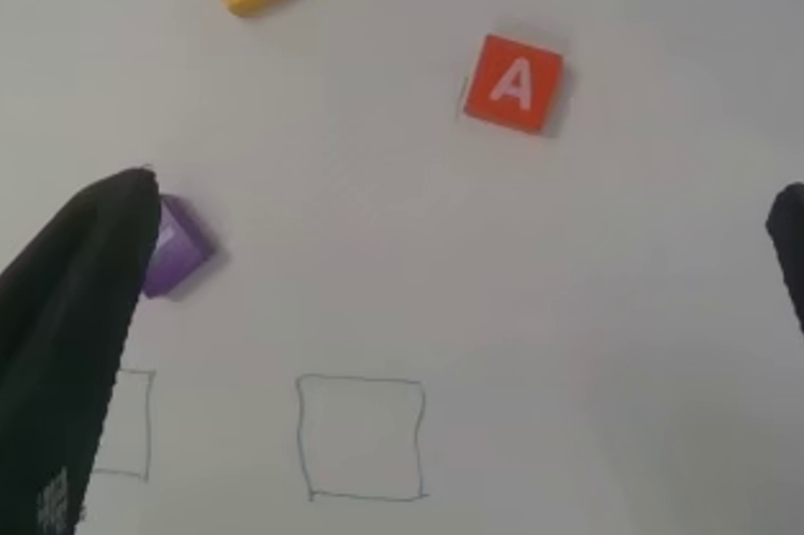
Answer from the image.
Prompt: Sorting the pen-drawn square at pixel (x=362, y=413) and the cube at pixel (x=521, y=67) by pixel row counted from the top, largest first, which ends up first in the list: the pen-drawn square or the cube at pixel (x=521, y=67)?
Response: the pen-drawn square

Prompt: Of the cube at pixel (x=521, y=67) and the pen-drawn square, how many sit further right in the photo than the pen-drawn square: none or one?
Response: one

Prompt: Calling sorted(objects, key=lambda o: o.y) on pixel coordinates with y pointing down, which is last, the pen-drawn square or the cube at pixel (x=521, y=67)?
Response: the pen-drawn square

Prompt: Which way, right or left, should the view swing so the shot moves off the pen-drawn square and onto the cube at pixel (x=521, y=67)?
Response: right

